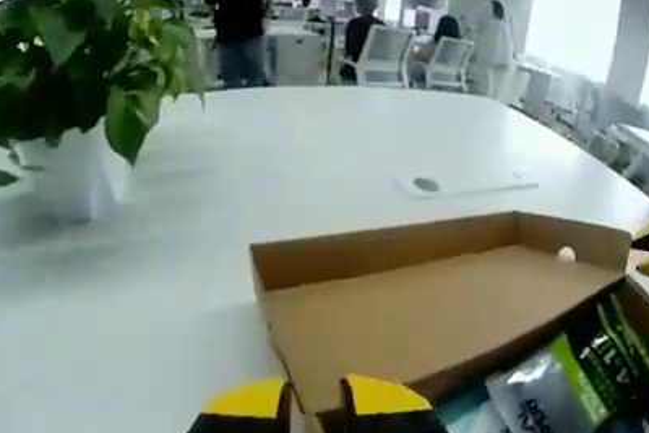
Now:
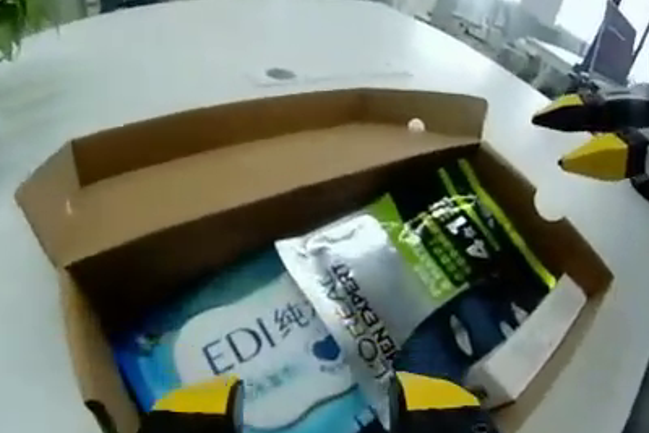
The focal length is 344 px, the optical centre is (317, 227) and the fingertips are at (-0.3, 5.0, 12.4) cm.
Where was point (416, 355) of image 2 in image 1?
out of view
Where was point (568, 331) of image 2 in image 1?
out of view
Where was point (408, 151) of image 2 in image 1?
[577, 294]
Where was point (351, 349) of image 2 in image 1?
out of view
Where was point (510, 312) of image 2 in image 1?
[641, 427]
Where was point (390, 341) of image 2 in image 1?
out of view
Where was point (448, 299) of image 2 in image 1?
[602, 421]
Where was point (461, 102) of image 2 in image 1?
[607, 235]
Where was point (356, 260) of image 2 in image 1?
[542, 394]
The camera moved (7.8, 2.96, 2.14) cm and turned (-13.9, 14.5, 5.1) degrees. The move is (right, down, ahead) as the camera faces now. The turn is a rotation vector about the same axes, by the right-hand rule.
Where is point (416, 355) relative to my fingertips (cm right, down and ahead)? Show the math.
Match in image 1: out of view, so can't triangulate
Depth ≈ 16.4 cm
Right of the camera ≈ 5.1 cm
Down from the camera ≈ 6.6 cm
From the fingertips = (right, down, depth) − fingertips = (5.1, 6.6, 16.4) − (-0.3, 5.0, 12.4) = (5.4, 1.6, 4.0) cm
If I closed now, would that point be between the fingertips? no
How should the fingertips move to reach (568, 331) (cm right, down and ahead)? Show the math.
Match in image 1: out of view, so can't triangulate
Depth ≈ 16.7 cm
Right of the camera ≈ 15.9 cm
Down from the camera ≈ 6.6 cm
From the fingertips = (right, down, depth) − fingertips = (15.9, 6.6, 16.7) − (-0.3, 5.0, 12.4) = (16.2, 1.6, 4.3) cm
If I closed now, would that point be between the fingertips? no
